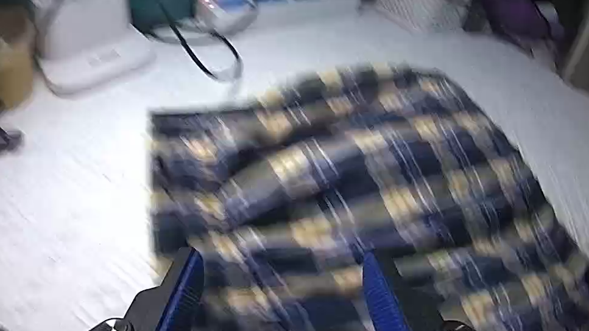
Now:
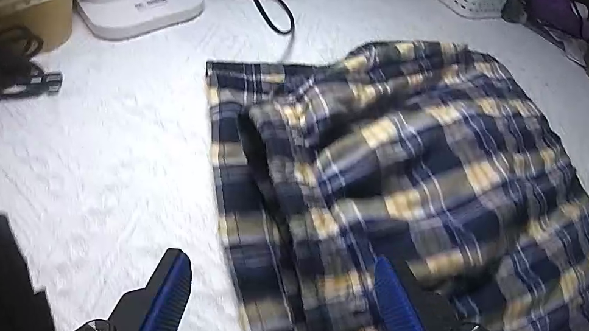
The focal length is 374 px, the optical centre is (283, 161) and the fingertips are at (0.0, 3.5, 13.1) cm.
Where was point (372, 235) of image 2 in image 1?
[276, 261]
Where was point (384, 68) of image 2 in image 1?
[302, 99]
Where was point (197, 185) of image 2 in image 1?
[138, 232]
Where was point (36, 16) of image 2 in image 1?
out of view
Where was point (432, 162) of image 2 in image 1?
[348, 188]
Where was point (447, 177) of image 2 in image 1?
[363, 203]
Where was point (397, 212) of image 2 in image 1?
[303, 239]
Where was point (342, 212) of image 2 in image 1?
[244, 241]
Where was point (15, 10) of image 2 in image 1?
out of view
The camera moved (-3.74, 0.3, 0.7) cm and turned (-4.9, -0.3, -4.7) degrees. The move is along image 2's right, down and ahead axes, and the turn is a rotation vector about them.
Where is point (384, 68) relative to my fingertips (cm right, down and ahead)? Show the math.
Same point in image 1: (302, 99)
Lens distortion: small
Without the rotation = (302, 99) rotated by (4.9, 0.3, 4.7) degrees = (311, 67)
Shift in x = 311 - 384 = -73 px
Pixels from centre = 311 - 283 = 28 px
Depth = (focal length * move right - pixels from centre * move ahead) / shift = (374 * (-3.74) - 28 * 0.7) / (-73) = (-1398.76 - 19.6) / (-73) = -1418.36 / (-73) = 19.4 cm
Right of the camera ~ 5.5 cm
Down from the camera ~ -5.1 cm
From the fingertips = (right, down, depth) - fingertips = (5.5, -5.1, 19.4) - (0.0, 3.5, 13.1) = (5.5, -8.6, 6.3) cm
Would the fingertips close on that exact spot? no
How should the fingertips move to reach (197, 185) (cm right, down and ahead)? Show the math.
Same point in image 1: (138, 232)
Lens distortion: too large to triangulate
Depth ~ 18.9 cm
Right of the camera = (x - centre x) * depth / focal length = (197 - 283) * 18.9 / 374 = -4.3 cm
Down from the camera = (y - centre y) * depth / focal length = (185 - 161) * 18.9 / 374 = 1.2 cm
From the fingertips = (right, down, depth) - fingertips = (-4.3, 1.2, 18.9) - (0.0, 3.5, 13.1) = (-4.3, -2.3, 5.8) cm
Would the fingertips close on that exact spot? no
